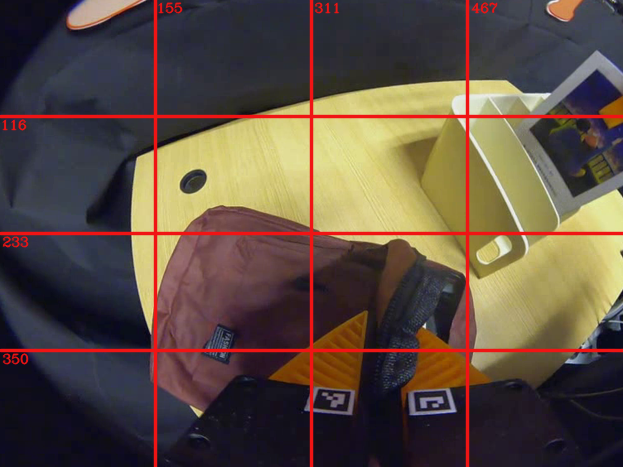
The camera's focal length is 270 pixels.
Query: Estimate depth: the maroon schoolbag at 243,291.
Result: Depth: 32.7 cm.
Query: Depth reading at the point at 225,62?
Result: 33.3 cm or so.
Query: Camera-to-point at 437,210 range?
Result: It's about 41.6 cm away.
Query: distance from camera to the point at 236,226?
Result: The depth is 35.0 cm.
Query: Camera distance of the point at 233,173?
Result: 47.4 cm.
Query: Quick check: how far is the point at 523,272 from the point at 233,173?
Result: Looks like 56.7 cm.
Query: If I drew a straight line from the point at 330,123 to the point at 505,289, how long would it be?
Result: My estimate is 49.6 cm.
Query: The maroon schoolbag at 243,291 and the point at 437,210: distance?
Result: roughly 33.9 cm
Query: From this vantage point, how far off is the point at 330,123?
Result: Close to 51.2 cm.
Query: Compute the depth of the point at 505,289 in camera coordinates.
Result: It's 34.3 cm away.
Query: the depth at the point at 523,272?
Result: 34.8 cm or so.
